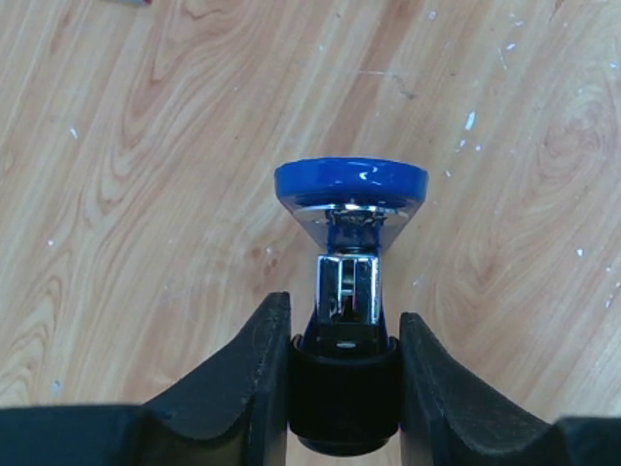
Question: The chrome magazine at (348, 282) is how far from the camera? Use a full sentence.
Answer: Looking through the camera, the chrome magazine at (348, 282) is about 5.2 inches away.

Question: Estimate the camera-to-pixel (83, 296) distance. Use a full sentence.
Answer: Pixel (83, 296) appears at a camera distance of 12.8 inches.

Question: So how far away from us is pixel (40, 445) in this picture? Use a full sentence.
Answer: The depth of pixel (40, 445) is 1.4 inches.

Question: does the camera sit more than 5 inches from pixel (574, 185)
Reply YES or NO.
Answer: YES

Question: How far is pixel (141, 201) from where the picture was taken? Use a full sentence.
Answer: The z-distance from the camera to pixel (141, 201) is 12.3 inches.

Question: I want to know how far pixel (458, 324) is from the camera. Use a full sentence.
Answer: Relative to the camera, pixel (458, 324) sits at a depth of 10.2 inches.

